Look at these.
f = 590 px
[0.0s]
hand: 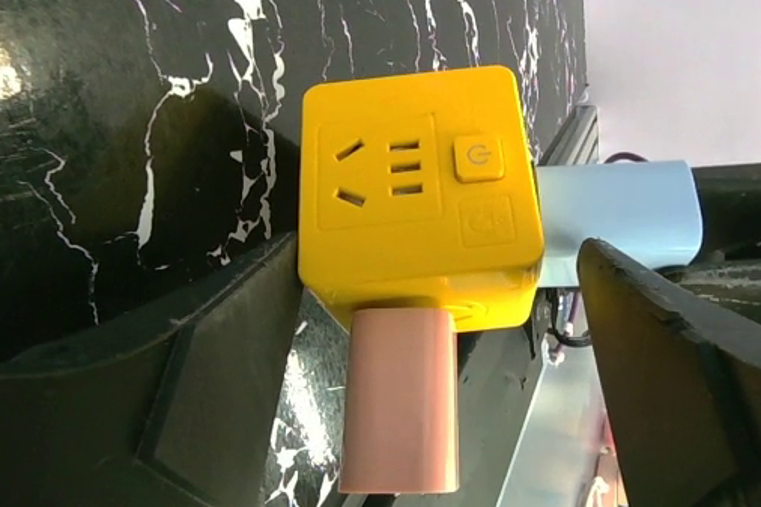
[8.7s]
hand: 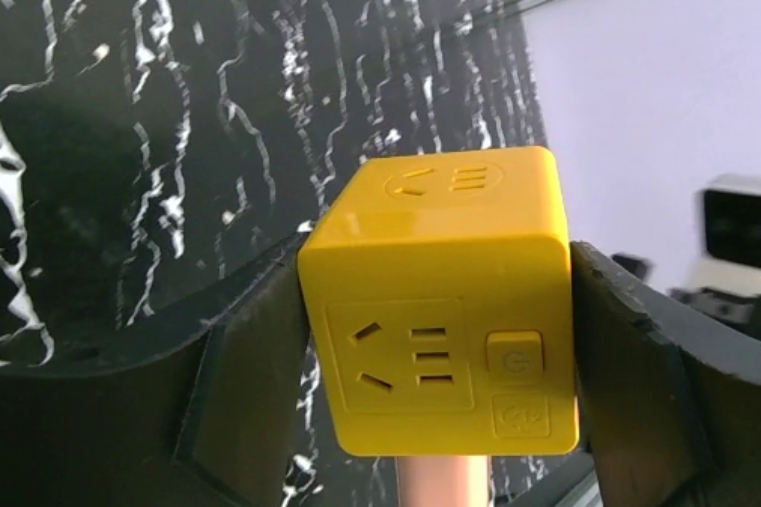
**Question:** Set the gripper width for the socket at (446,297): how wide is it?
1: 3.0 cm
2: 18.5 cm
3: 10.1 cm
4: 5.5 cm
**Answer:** 4

